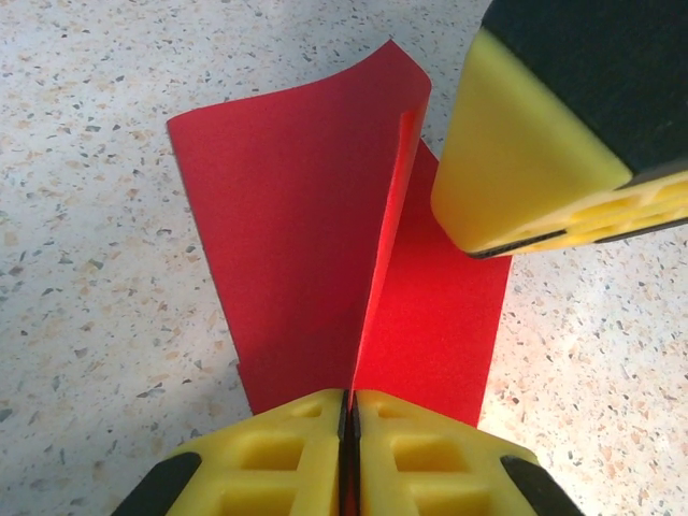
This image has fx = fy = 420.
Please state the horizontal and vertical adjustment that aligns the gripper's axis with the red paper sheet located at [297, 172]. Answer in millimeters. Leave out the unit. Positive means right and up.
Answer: [-21, 30]
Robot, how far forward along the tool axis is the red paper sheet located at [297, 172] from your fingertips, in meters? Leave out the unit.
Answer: 0.087
